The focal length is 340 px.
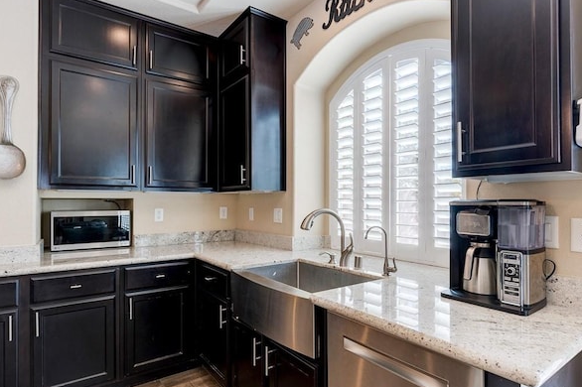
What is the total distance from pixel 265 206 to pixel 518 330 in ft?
7.30

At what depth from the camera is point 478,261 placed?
1299 mm

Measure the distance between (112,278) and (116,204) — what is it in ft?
3.00

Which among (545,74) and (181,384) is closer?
(545,74)

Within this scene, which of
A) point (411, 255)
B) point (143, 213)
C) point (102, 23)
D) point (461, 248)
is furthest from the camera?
point (143, 213)

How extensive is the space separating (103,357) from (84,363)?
0.11m

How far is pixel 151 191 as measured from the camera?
2.72 meters

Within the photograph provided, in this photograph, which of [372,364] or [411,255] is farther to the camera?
[411,255]

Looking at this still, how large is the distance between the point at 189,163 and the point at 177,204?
0.49 m

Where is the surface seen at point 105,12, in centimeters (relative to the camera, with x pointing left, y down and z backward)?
(133, -130, -251)

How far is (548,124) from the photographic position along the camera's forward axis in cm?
104

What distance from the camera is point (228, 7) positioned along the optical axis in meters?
2.57

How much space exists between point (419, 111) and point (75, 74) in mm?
2305

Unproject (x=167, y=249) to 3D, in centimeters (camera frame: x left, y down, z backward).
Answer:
(99, 45, -276)

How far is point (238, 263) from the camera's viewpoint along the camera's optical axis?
214 cm

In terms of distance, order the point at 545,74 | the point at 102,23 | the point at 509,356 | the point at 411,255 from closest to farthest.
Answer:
the point at 509,356
the point at 545,74
the point at 411,255
the point at 102,23

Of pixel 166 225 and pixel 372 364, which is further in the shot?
pixel 166 225

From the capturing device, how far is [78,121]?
7.89 ft

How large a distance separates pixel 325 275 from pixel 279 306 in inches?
21.4

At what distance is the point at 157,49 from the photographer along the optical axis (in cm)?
271

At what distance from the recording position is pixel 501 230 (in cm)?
122

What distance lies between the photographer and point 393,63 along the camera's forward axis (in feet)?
7.37

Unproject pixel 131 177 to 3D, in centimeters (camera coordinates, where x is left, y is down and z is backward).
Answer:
(120, -12, -260)
